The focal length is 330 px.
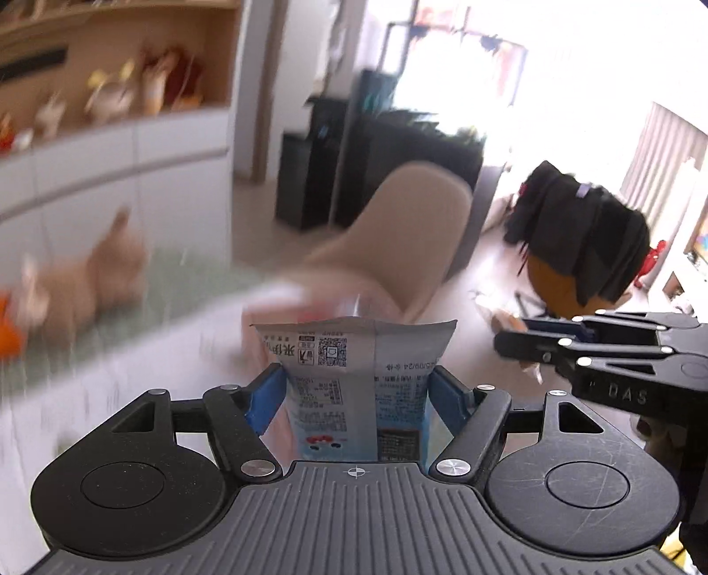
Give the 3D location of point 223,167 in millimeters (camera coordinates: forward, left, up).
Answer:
(1265, 556, 534)

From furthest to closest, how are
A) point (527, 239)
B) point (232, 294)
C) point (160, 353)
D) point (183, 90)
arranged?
point (527, 239), point (183, 90), point (232, 294), point (160, 353)

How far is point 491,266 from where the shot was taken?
2486mm

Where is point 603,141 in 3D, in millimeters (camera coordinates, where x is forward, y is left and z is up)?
(2387, -2533, 1537)

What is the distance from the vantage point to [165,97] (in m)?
1.084

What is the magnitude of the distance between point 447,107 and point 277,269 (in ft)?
5.085

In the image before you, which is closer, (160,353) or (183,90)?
(160,353)

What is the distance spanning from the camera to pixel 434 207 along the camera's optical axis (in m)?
0.987

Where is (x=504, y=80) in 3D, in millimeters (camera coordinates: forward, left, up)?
(1595, -934, 1318)

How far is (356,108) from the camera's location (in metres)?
2.010

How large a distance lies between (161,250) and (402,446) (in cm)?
62.6

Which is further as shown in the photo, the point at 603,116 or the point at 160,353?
the point at 603,116

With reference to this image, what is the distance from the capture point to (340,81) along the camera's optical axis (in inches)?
77.80

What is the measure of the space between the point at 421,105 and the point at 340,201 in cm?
93.8

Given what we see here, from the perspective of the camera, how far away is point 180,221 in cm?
123.5

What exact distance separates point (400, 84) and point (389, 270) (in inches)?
63.34

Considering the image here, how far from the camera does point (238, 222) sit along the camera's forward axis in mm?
2376

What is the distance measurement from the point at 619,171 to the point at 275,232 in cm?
348.7

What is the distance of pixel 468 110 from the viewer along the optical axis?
1879 millimetres

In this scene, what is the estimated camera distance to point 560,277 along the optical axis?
1453 mm

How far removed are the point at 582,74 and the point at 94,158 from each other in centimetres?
374.1

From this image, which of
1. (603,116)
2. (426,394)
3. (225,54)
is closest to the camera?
(426,394)

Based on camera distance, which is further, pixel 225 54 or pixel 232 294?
pixel 225 54
